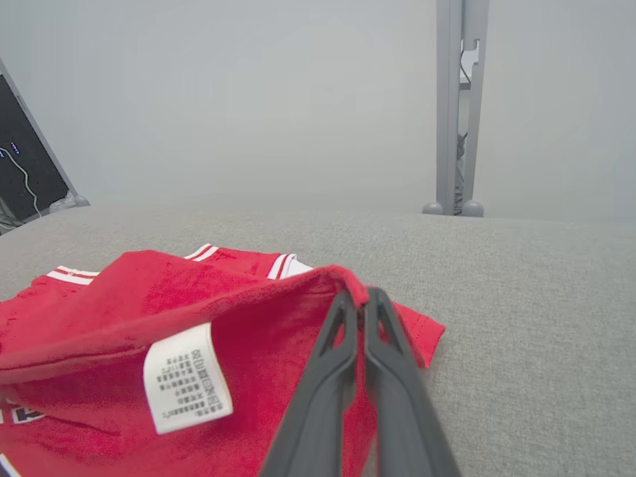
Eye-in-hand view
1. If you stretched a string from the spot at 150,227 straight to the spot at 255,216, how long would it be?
approximately 0.132 m
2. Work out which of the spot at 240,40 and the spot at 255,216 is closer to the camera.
the spot at 255,216
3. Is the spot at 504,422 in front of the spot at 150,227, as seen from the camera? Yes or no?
yes
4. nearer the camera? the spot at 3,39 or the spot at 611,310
the spot at 611,310
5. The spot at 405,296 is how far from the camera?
approximately 0.263 m
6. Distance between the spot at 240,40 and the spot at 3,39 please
approximately 0.609 m
